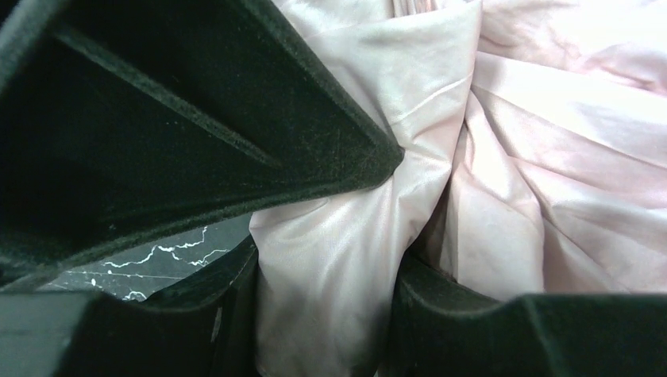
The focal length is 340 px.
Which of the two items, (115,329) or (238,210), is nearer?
(115,329)

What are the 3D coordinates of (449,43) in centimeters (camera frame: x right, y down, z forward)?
(3.3, -4.2, 9.9)

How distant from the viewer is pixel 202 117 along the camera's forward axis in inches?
2.67

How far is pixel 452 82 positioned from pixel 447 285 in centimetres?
5.8

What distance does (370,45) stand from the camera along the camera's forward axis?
0.098 metres

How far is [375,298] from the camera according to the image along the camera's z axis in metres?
0.099

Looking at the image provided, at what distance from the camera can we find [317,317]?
0.101 m

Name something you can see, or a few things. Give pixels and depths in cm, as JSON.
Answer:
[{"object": "pink fabric", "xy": [330, 259], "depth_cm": 9.9}]

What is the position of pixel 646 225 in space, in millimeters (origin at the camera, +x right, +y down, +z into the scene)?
(96, 11, 106)

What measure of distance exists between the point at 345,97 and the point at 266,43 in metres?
0.022

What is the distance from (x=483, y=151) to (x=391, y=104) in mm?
41

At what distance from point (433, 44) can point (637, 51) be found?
65 millimetres

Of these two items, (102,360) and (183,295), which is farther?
(183,295)

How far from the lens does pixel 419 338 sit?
0.231ft

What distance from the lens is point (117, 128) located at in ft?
0.205

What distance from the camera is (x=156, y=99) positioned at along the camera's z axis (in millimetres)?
63

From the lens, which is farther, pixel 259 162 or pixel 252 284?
pixel 252 284

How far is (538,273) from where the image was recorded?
0.362 feet
